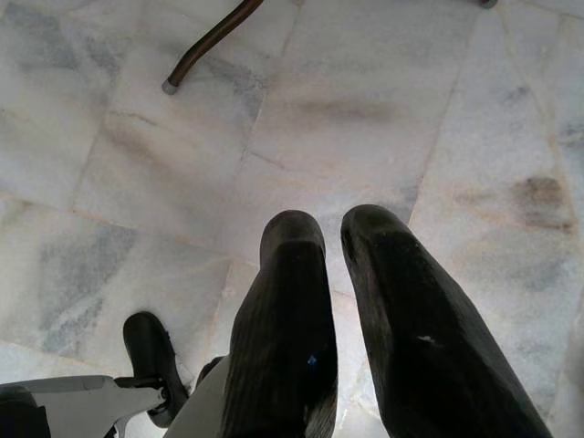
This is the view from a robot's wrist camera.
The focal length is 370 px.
The range from the camera to the spot at pixel (530,191) is 667 mm.
The spot at pixel (56,350) is at a depth of 646 mm.
The camera sees the spot at pixel (206,104) at a depth of 690 mm.
Relative to the camera, the spot at pixel (555,322) sits at a depth of 646 mm.
The camera is separated from the spot at pixel (375,109) by 684 mm.
